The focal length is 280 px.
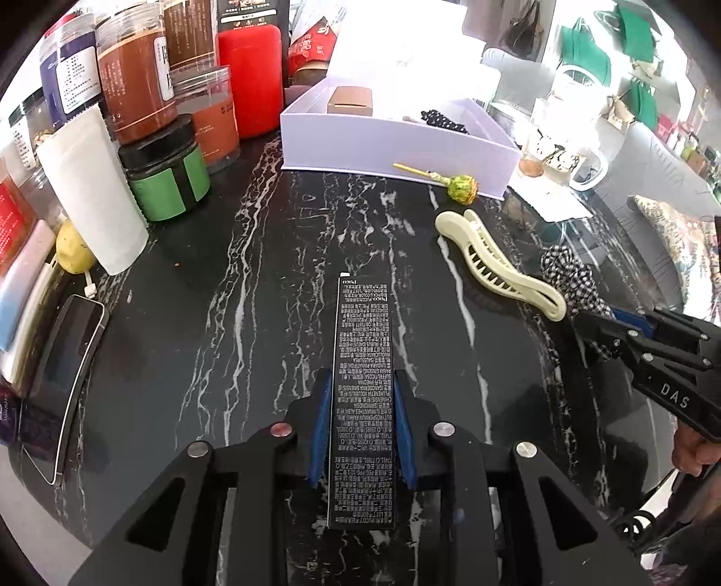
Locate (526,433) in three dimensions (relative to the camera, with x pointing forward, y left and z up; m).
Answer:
(0.120, -0.092, -0.071)

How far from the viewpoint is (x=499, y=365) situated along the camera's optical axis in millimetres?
142

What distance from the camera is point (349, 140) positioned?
210 millimetres

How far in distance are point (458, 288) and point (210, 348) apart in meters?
0.154

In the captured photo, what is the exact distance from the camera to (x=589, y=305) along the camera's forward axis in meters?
0.141

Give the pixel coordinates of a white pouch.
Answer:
(90, 189)

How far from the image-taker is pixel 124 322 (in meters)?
0.138

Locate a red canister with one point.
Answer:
(248, 76)

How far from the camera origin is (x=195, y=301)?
0.497ft

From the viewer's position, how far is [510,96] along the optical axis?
21.33 inches

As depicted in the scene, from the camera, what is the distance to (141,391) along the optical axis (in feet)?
0.381

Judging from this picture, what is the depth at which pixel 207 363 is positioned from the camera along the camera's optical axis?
0.431ft

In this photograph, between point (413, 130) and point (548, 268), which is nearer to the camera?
point (548, 268)

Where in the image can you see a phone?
(67,374)

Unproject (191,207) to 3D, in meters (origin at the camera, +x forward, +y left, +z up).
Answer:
(0.195, 0.143, 0.083)

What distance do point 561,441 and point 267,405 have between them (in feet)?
0.545

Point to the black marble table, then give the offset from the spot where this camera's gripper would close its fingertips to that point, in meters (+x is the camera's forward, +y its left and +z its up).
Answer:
[225,315], offset (0.018, 0.078, 0.029)

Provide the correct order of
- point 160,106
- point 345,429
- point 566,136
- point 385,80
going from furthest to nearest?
point 385,80
point 566,136
point 160,106
point 345,429

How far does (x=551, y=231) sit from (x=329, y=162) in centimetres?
22.8

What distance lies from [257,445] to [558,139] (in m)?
0.349

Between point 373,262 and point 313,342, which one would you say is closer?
point 313,342
